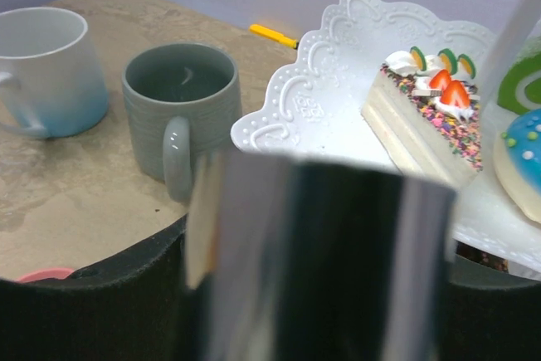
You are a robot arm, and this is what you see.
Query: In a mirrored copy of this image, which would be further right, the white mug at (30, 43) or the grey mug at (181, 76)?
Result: The white mug
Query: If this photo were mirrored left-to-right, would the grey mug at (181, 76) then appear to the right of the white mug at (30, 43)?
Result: No
